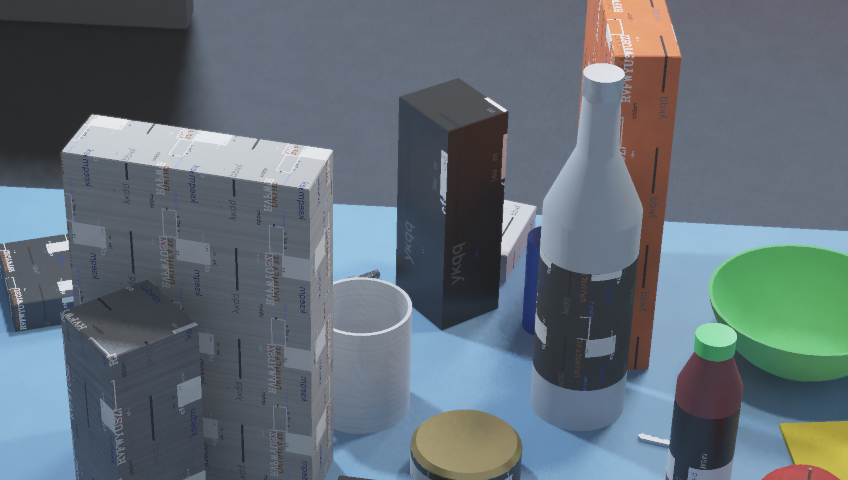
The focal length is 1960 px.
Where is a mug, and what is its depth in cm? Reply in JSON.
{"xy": [370, 357], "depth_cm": 151.1}
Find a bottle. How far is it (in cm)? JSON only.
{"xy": [706, 408], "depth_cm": 143.2}
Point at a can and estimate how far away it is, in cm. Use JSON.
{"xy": [465, 448], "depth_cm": 148.3}
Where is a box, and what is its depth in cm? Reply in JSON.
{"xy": [37, 280], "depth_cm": 167.1}
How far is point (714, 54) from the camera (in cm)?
403.7
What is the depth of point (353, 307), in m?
1.577
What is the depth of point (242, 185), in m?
1.339
